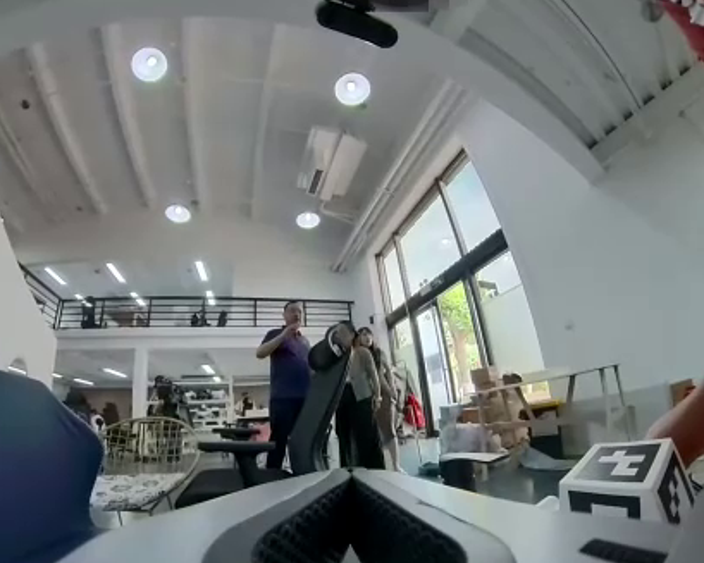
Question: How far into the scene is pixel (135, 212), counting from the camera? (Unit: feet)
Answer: Approx. 16.6ft

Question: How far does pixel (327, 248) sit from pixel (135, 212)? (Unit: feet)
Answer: Approx. 15.7ft

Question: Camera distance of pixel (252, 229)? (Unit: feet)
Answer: Approx. 20.1ft

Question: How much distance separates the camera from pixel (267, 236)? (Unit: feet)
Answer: Approx. 20.5ft

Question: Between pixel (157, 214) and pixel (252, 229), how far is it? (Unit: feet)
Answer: Approx. 7.5ft

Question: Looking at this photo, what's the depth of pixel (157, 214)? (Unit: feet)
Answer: Approx. 17.3ft

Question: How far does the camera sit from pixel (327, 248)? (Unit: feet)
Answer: Approx. 22.4ft

